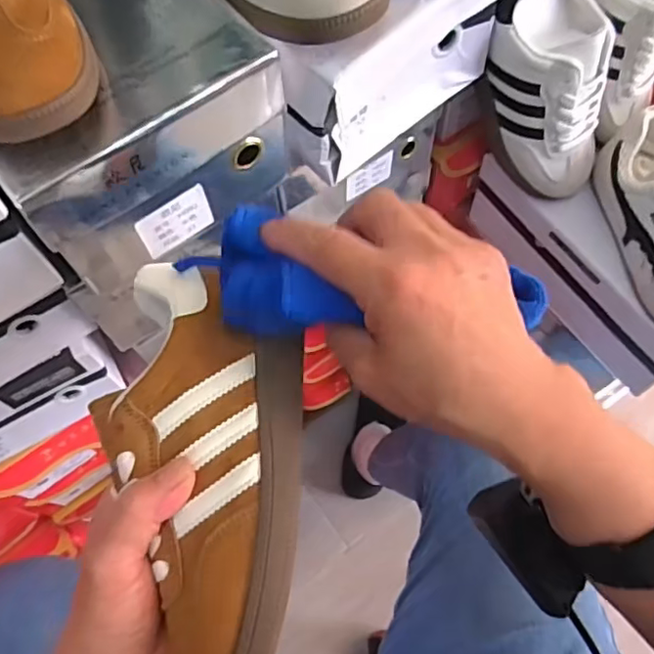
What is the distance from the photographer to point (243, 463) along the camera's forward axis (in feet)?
0.89

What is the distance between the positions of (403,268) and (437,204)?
1.574 ft

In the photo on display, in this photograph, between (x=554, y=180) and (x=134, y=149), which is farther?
(x=554, y=180)

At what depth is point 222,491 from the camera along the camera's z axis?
0.873 ft

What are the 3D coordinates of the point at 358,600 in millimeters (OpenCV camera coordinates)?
(50, 440, 940)

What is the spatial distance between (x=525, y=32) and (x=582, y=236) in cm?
20.2

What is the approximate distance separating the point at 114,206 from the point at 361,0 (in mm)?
183

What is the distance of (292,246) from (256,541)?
0.13 metres

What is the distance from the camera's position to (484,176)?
654 mm

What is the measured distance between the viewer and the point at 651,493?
247mm

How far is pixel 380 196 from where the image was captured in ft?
0.92

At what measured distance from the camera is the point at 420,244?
0.849 feet

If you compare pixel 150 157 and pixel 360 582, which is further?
pixel 360 582

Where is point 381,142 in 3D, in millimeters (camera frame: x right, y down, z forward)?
(43, -144, 490)

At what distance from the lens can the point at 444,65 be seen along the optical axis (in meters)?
0.48

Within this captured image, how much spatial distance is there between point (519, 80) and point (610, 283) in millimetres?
203

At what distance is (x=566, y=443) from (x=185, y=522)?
0.551 feet

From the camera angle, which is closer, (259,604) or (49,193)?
(259,604)

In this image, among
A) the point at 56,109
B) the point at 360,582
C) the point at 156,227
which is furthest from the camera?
the point at 360,582

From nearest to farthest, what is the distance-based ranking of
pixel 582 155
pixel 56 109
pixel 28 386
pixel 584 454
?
pixel 584 454 → pixel 56 109 → pixel 28 386 → pixel 582 155

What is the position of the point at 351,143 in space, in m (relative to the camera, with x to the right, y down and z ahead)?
(0.018, -0.135, 0.462)

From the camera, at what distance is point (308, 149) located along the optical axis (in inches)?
17.47

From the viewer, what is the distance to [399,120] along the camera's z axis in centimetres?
49.1
